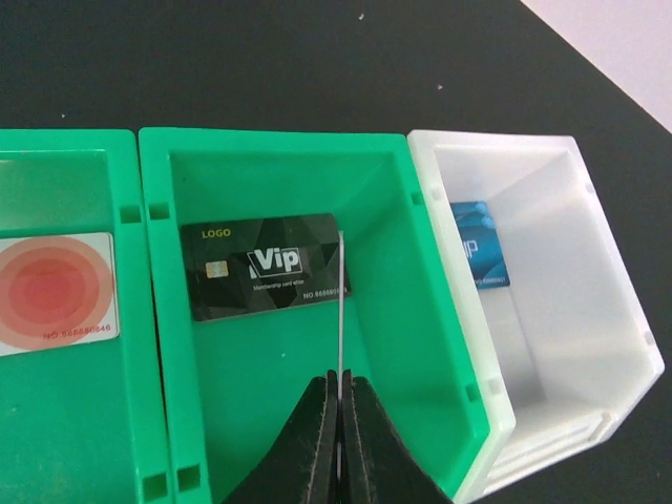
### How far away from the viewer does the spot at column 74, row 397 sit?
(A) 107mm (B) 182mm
(B) 182mm

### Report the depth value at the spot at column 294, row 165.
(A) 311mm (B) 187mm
(B) 187mm

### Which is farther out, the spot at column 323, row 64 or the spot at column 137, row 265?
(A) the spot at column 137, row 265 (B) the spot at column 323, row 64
(B) the spot at column 323, row 64

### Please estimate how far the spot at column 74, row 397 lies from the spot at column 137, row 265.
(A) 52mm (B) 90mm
(B) 90mm

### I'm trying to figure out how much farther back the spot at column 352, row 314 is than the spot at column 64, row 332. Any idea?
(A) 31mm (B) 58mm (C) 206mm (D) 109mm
(B) 58mm

